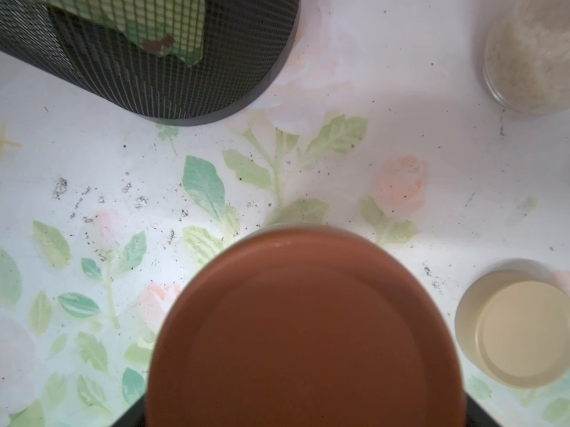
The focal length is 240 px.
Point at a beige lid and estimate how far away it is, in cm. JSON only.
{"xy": [519, 322], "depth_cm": 18.1}
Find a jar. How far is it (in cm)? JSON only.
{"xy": [566, 51], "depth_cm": 14.1}
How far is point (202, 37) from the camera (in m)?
0.134
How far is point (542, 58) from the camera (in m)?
0.145
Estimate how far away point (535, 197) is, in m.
0.193
